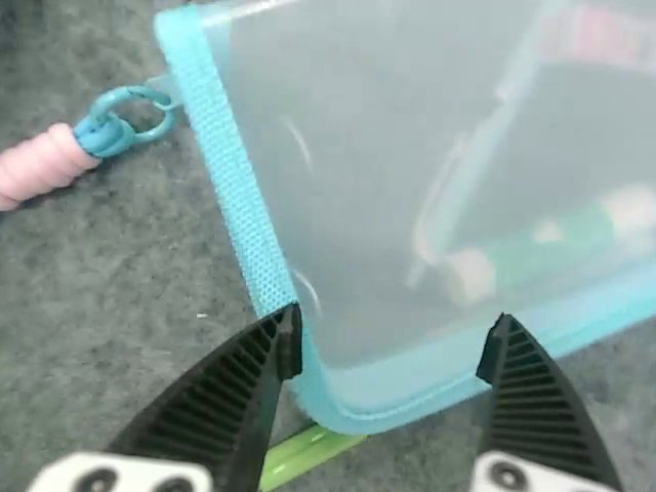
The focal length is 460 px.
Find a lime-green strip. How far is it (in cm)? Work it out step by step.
Position in the image: (309, 451)
Edges: (298, 433), (316, 467)
Apparent size = √((316 - 298)² + (467 - 433)²) = 38 px
Physical size ≈ 1.3 cm
Depth = focal length × physical size / apparent size = 460 × 1.3 / 38 = 15.7 cm
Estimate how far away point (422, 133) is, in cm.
16.3
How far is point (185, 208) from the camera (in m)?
0.15
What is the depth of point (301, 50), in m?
0.15
